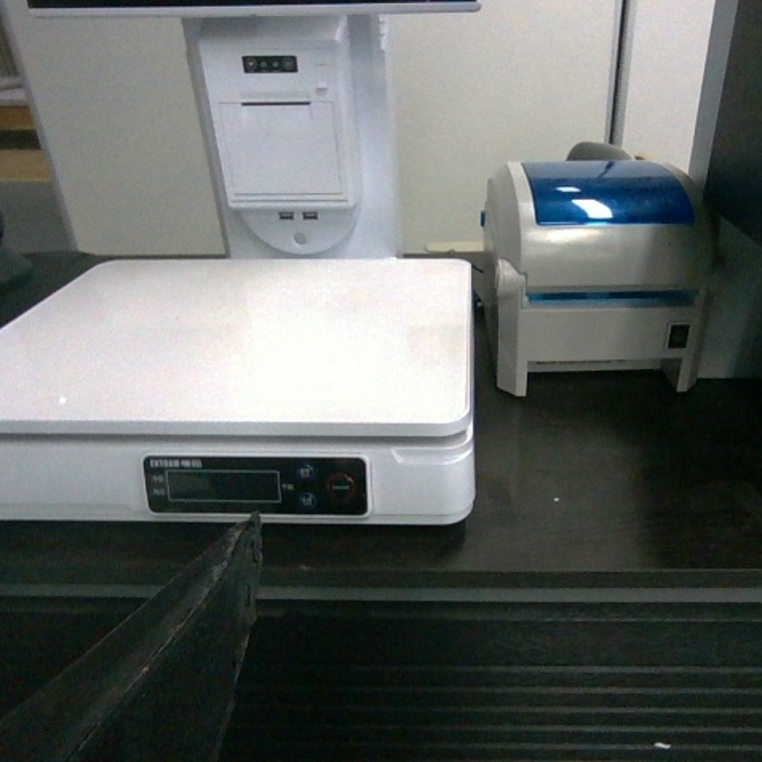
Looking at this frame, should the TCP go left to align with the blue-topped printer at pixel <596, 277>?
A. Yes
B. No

B. No

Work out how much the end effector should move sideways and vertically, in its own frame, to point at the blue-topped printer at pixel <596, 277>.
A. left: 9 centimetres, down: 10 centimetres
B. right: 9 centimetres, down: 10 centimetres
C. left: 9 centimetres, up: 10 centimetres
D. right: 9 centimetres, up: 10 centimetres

B. right: 9 centimetres, down: 10 centimetres

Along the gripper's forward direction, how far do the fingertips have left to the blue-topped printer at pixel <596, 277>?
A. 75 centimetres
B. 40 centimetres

B. 40 centimetres

